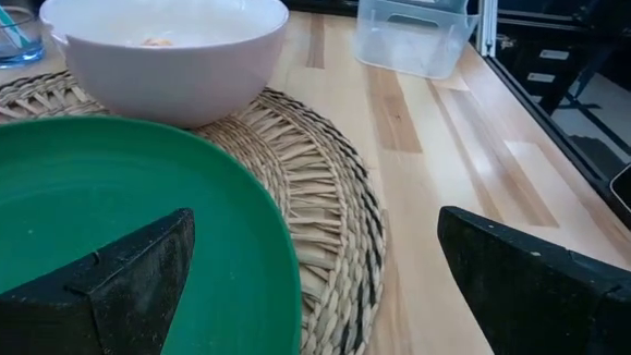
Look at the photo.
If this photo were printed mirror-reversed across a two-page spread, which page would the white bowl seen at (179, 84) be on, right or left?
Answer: Right
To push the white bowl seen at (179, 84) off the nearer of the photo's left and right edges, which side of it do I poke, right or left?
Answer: Right
